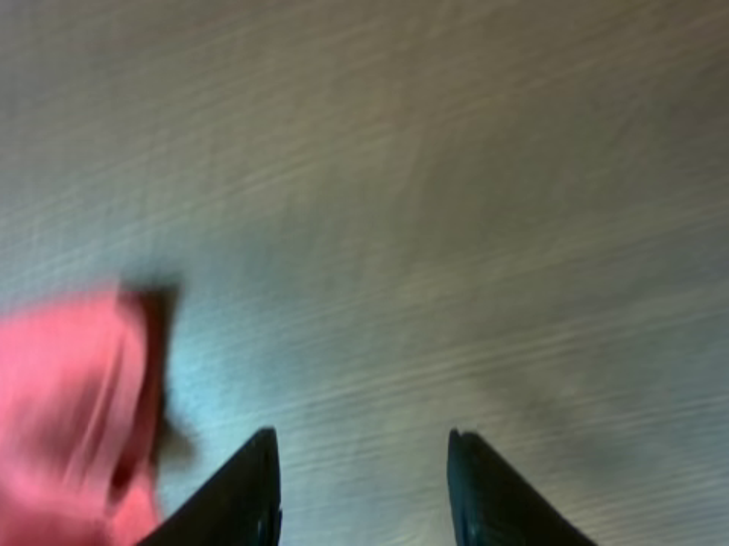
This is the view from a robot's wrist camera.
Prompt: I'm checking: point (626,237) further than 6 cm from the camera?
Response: Yep.

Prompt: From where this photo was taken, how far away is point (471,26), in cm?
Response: 14.5 cm.

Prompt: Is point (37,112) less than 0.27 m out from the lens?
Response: Yep.

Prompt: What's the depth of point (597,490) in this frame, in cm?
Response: 13.1 cm.

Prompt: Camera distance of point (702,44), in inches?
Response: 5.1 in.

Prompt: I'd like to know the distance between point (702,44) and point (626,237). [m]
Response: 0.056 m.

